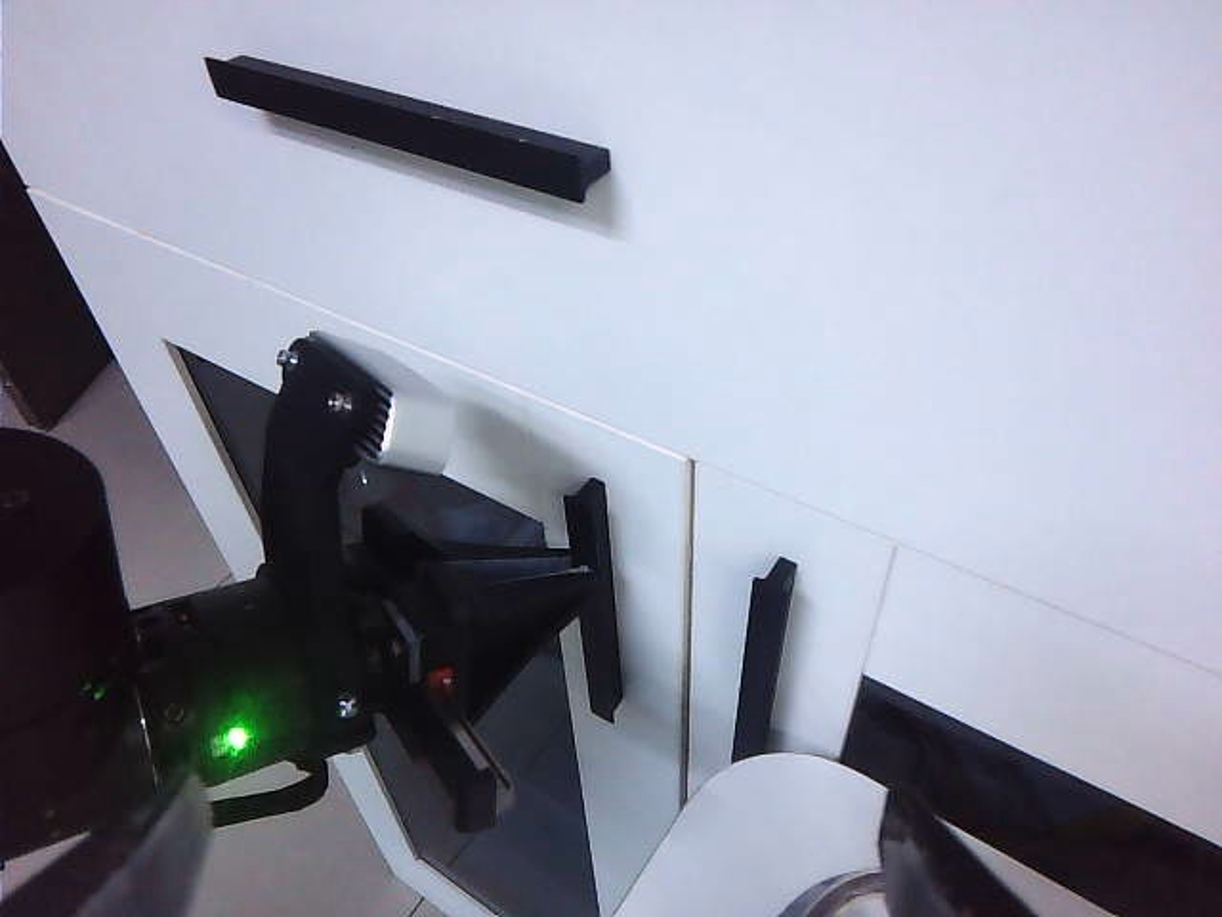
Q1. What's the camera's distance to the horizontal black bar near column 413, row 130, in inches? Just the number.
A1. 9.6

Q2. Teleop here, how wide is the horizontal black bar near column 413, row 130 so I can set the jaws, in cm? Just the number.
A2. 1.5

